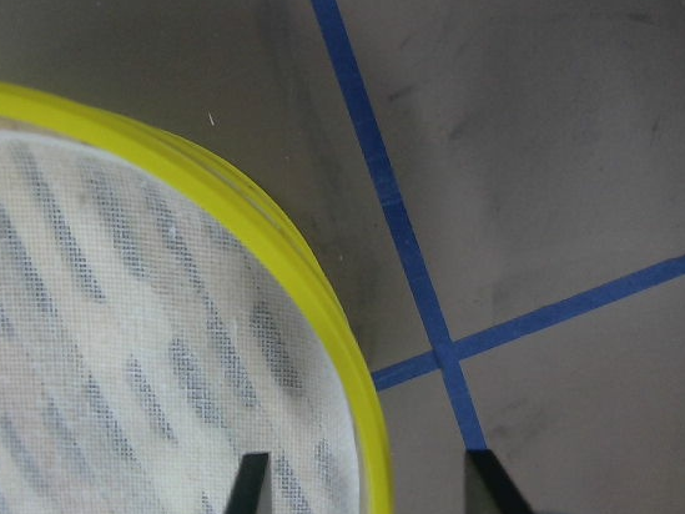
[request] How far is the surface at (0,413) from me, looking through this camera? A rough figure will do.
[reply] Close to 20 cm.
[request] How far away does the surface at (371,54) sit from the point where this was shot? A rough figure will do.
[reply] Roughly 25 cm.
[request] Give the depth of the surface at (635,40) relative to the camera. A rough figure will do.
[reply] It's 26 cm away.
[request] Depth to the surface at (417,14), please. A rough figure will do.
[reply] It's roughly 25 cm from the lens.
